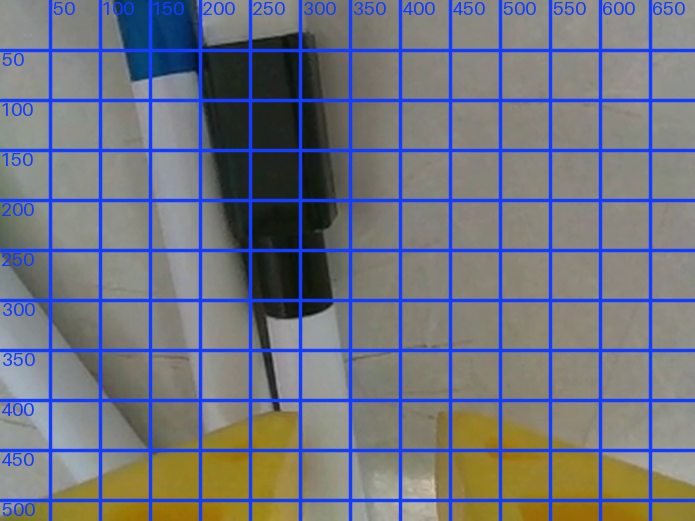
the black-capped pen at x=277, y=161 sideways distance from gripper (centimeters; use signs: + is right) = -1.1
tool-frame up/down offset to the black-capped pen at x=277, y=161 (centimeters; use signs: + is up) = 3.4
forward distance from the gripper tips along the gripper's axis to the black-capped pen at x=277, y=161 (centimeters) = 1.3
